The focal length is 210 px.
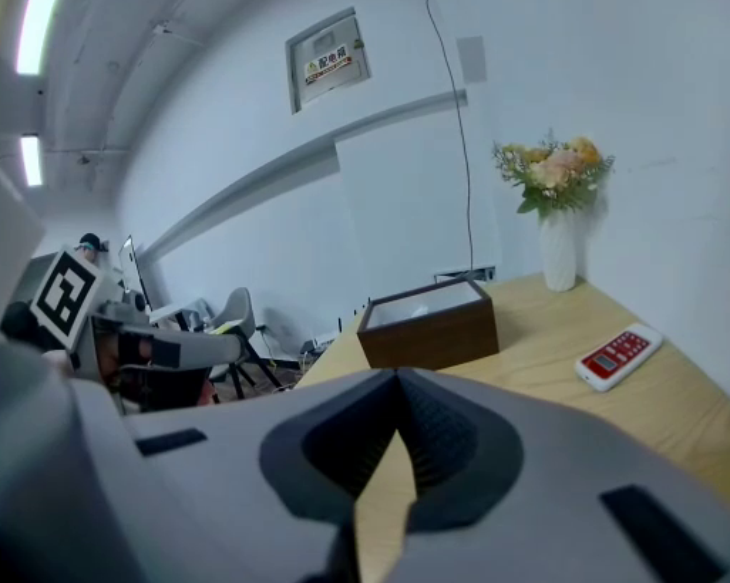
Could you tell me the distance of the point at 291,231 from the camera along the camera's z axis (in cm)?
131.4

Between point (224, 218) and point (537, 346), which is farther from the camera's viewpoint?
point (224, 218)

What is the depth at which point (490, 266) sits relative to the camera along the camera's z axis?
88.6 centimetres

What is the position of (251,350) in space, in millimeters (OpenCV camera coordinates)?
(-686, 364, 1243)

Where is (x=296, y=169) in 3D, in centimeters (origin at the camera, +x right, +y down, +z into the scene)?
(-42.8, -71.4, 115.1)

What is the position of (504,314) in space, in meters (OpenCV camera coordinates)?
(0.271, 0.053, 0.371)

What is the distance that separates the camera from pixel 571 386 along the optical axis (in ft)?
0.590

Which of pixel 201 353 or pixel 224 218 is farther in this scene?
pixel 224 218

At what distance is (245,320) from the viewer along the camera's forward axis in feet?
4.138

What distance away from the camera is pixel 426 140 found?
77.7 cm

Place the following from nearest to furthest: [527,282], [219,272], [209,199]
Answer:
[527,282] < [209,199] < [219,272]

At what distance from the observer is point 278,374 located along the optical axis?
1.780 metres

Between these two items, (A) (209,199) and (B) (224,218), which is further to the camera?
(B) (224,218)

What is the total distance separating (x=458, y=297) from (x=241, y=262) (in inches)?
66.59

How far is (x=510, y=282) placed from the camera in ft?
1.589

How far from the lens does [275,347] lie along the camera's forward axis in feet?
5.880

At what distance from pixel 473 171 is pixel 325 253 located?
3.019ft

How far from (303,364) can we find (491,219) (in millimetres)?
1280

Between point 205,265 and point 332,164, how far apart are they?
1593mm

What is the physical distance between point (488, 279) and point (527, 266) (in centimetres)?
20.4

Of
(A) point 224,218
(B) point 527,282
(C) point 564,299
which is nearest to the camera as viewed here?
(C) point 564,299

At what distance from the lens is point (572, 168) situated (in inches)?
8.73

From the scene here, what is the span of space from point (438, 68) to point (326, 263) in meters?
1.173
